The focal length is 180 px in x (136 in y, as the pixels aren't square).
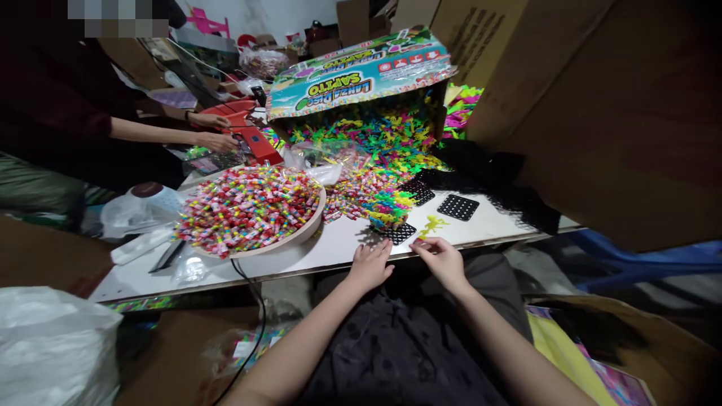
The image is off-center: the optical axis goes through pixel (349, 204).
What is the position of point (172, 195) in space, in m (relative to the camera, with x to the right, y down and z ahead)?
(-0.493, -0.032, 0.493)

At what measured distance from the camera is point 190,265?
427 mm

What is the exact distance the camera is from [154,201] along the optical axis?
1.525 feet

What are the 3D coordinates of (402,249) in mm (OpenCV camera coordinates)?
(130, 147, 429)

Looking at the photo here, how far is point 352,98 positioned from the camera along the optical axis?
443 millimetres

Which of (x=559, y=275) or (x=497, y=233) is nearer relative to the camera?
(x=497, y=233)

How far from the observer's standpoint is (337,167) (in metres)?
0.53

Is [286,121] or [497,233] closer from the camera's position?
[497,233]

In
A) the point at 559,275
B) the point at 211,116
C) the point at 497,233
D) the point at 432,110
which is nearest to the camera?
the point at 497,233

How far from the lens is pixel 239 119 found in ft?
3.38

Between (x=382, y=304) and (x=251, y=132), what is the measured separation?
109.6 cm

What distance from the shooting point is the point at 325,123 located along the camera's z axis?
56.7cm

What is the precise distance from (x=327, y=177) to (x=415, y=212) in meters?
0.28

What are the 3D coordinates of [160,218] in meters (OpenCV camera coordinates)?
(-0.585, 0.060, 0.547)

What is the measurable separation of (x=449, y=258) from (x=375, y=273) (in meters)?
0.14

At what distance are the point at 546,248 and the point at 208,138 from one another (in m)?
1.80

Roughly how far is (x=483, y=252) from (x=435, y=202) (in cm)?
22.3

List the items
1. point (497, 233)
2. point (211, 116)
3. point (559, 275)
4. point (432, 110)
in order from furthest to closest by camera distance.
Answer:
point (559, 275)
point (211, 116)
point (432, 110)
point (497, 233)

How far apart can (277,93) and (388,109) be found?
0.34 m

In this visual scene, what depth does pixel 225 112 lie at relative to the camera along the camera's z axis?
44.68 inches

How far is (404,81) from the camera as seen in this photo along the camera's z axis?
42.4 centimetres

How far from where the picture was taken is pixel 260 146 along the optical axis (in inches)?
30.11

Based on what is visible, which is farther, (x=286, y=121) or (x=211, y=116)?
(x=211, y=116)
